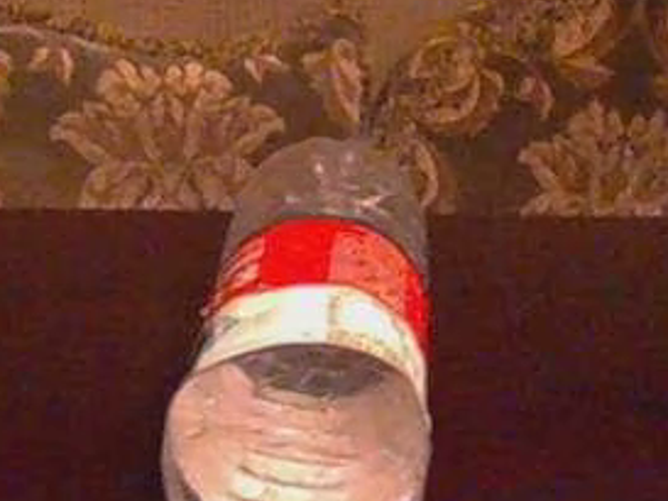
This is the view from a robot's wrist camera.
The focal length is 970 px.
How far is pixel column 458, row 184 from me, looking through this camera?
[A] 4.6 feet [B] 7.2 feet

[A]

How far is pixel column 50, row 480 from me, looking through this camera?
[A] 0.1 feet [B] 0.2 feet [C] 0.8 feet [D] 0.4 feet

[C]

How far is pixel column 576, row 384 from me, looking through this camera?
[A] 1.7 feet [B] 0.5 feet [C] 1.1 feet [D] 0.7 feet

[C]

